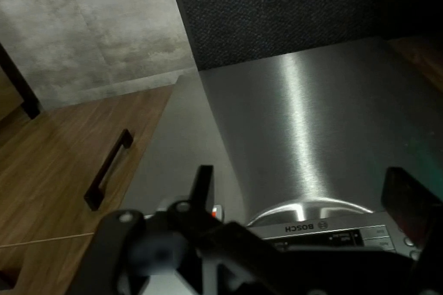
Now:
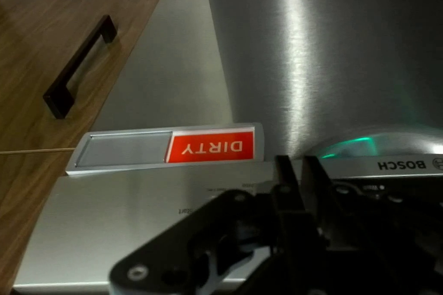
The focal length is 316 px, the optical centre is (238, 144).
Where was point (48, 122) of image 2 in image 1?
[86, 214]
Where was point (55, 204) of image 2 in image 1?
hidden
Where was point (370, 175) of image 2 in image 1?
[280, 236]
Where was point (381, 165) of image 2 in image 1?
[287, 228]
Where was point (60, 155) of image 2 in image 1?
hidden
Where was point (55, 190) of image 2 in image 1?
hidden
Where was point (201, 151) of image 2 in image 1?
hidden
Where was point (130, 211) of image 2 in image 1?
hidden
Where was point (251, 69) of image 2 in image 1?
[221, 163]
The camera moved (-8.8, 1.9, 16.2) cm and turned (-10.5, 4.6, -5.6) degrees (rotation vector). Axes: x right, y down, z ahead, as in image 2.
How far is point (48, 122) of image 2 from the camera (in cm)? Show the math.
In image 1: (86, 214)
Lens distortion: small
With the camera's turn undone = (86, 214) rotated by (10.5, -4.6, 5.6) degrees = (53, 140)
Disparity in y = 140 − 122 = 18 px
Pixels from centre = 140 − 144 = -4 px
Depth = (focal length × move down − pixels from centre × move ahead) / disparity = (316 × 1.9 − (-4) × 16.2) / 18 = (600.4 − (-64.8)) / 18 = 665.2 / 18 = 37.0 cm
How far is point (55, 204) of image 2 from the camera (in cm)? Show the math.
In image 1: hidden, so can't triangulate
Depth ≈ 25.8 cm
